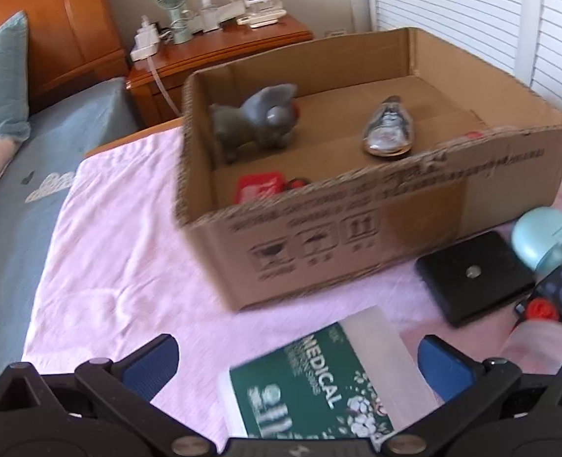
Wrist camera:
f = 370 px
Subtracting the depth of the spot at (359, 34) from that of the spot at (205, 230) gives -18.2 centimetres.
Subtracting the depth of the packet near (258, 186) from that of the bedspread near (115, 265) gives 3.8 centimetres.
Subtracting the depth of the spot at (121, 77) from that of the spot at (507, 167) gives -72.6 centimetres.
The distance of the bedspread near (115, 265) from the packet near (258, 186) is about 13.4 centimetres.
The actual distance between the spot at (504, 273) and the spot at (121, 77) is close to 103.1 centimetres.
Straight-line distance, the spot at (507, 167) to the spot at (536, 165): 2.7 centimetres.
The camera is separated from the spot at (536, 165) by 18.7 centimetres.
